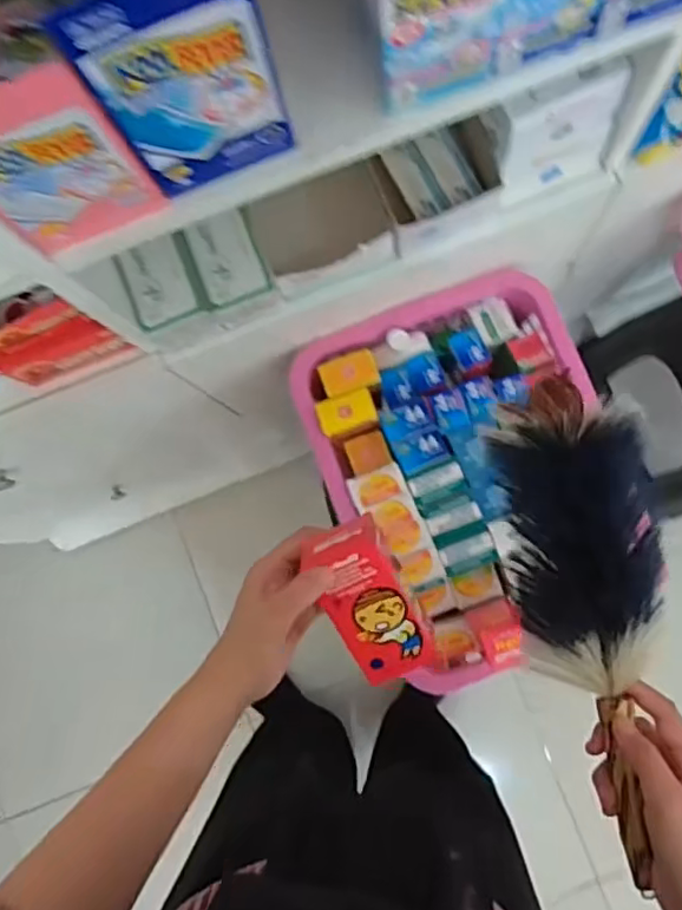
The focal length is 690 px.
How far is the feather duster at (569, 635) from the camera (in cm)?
44.4
